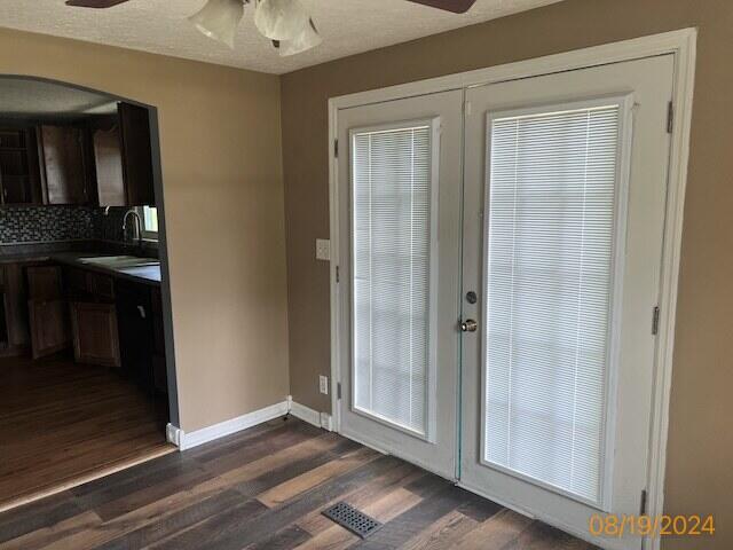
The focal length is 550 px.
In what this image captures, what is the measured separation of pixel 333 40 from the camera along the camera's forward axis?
278cm

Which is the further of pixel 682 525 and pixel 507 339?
pixel 507 339

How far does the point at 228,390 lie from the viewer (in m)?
3.56

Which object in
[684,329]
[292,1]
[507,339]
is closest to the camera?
[292,1]

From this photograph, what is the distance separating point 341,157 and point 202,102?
0.89 metres

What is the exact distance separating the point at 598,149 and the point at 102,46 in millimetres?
2462

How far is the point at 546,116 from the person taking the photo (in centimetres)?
231

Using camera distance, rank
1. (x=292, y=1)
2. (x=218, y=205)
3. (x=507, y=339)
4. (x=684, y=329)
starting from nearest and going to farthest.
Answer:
(x=292, y=1) < (x=684, y=329) < (x=507, y=339) < (x=218, y=205)

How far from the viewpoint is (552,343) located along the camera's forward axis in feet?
7.89

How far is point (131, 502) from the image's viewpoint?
9.11ft

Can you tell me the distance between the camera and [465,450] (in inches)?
111

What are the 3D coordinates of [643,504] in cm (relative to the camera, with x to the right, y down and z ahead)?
(112, 93, 223)

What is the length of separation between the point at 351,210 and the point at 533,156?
1.16 m

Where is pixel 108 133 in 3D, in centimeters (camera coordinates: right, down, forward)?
(-233, -128, 499)

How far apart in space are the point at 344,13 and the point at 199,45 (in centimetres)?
93

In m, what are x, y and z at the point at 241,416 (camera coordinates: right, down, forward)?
(-0.82, 0.93, 3.63)

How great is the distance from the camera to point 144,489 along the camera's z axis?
2.89m

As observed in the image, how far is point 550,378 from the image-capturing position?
7.98 feet

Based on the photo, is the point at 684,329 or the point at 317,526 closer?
the point at 684,329

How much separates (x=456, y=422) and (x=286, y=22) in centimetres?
216

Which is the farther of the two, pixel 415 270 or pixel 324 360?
pixel 324 360

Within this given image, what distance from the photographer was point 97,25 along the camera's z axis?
8.28ft

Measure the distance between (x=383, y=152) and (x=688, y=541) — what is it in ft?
7.25
